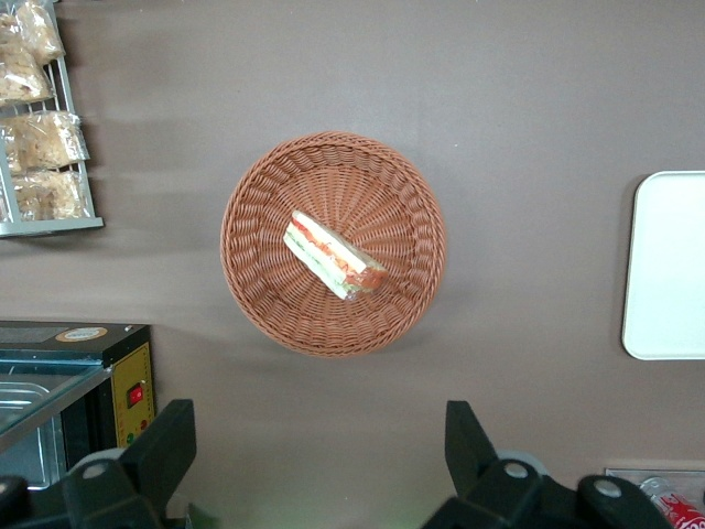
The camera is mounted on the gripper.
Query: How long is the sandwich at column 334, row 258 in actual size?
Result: Around 14.3 cm.
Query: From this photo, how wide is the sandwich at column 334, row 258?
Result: Around 5.5 cm.
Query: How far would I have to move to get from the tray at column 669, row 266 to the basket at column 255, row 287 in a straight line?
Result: Around 57.8 cm.
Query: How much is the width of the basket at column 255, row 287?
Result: Around 29.2 cm.
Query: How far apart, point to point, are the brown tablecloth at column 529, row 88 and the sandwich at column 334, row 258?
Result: Around 34.5 cm.
